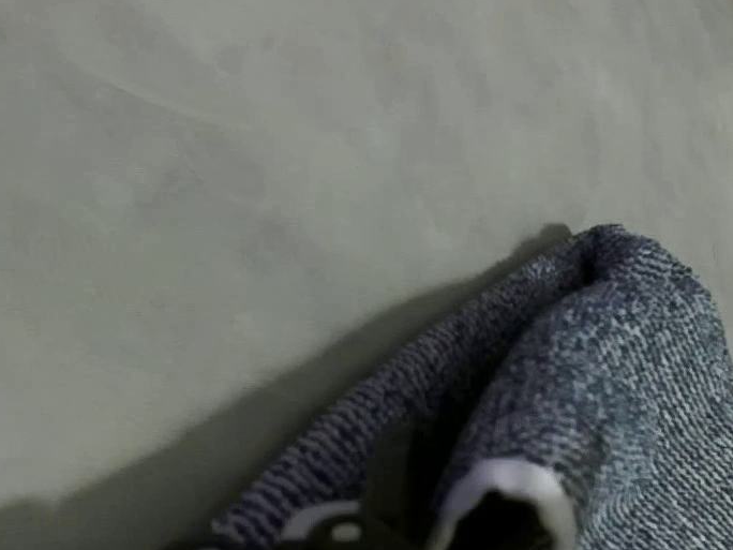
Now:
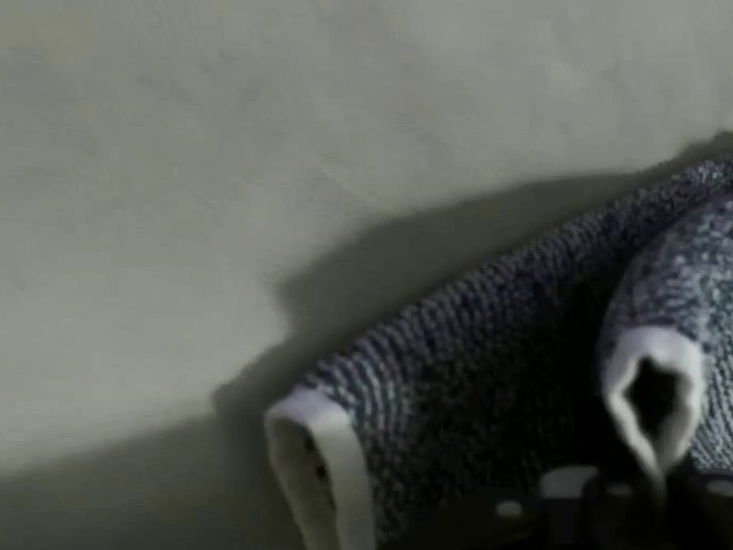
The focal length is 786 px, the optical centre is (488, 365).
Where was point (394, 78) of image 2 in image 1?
[302, 284]
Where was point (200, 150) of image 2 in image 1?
[148, 398]
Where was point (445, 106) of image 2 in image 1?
[347, 296]
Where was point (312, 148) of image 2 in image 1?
[243, 367]
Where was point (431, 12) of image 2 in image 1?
[322, 215]
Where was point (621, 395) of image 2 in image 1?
moved
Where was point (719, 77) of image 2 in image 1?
[563, 204]
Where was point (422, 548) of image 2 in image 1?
on the gripper
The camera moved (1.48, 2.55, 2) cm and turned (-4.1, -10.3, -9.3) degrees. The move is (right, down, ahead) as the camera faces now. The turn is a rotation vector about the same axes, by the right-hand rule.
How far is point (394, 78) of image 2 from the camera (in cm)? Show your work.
Same point in image 1: (302, 284)
Lens distortion: small
With the camera's turn undone = (302, 284) rotated by (4.1, 10.3, 9.3) degrees = (465, 212)
Shift in y = 212 − 78 = 134 px
Pixels from centre = 212 − 365 = -153 px
Depth = (focal length × move down − pixels from centre × move ahead) ÷ shift = (786 × 2.55 − (-153) × 2) ÷ 134 = (2004.3 − (-306)) ÷ 134 = 2310.3 ÷ 134 = 17.2 cm
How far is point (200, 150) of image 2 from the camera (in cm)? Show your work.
Same point in image 1: (148, 398)
Lens distortion: small
With the camera's turn undone = (148, 398) rotated by (4.1, 10.3, 9.3) degrees = (308, 300)
Shift in y = 300 − 150 = 150 px
Pixels from centre = 300 − 365 = -65 px
Depth = (focal length × move down − pixels from centre × move ahead) ÷ shift = (786 × 2.55 − (-65) × 2) ÷ 150 = (2004.3 − (-130)) ÷ 150 = 2134.3 ÷ 150 = 14.2 cm
